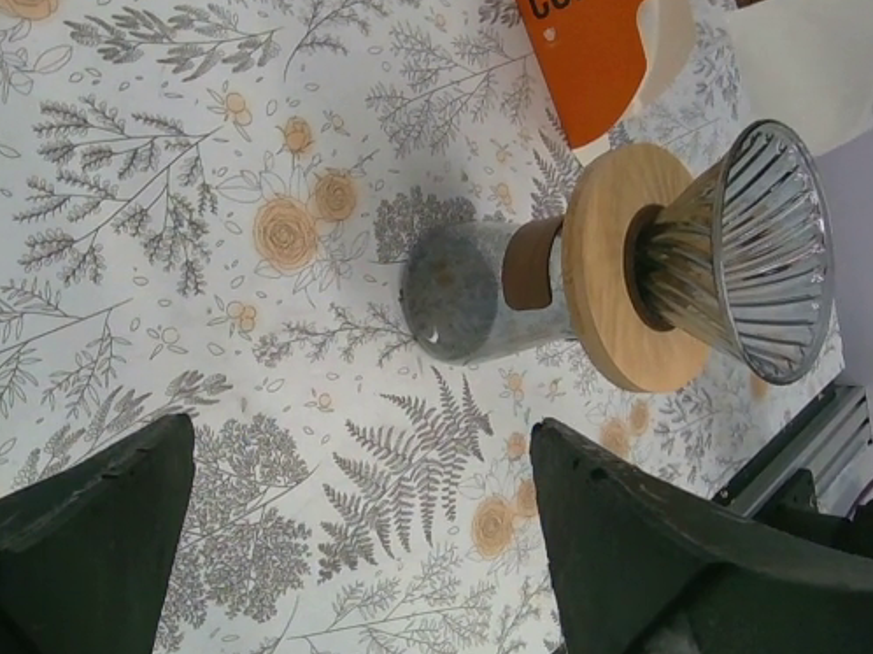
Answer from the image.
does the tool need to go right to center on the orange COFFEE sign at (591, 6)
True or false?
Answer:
True
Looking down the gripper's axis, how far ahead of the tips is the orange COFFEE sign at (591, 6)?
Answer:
About 37.0 centimetres.
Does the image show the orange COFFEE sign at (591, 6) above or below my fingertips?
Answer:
Above.
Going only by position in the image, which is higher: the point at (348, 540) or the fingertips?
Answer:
The fingertips.
